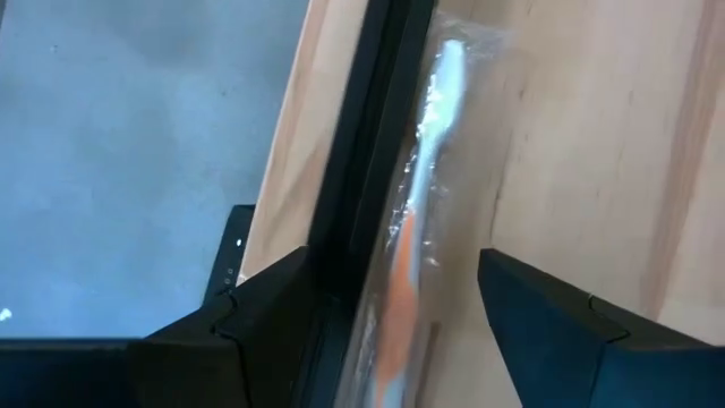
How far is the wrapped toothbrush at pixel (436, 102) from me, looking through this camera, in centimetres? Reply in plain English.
The wrapped toothbrush at pixel (436, 102) sits about 12.0 centimetres away.
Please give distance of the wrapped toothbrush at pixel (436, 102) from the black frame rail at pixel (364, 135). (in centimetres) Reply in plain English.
Looks like 2.7 centimetres.
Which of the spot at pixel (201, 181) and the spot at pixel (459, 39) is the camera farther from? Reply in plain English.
The spot at pixel (201, 181) is further away.
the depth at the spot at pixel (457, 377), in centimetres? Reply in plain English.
12.0 centimetres, roughly.
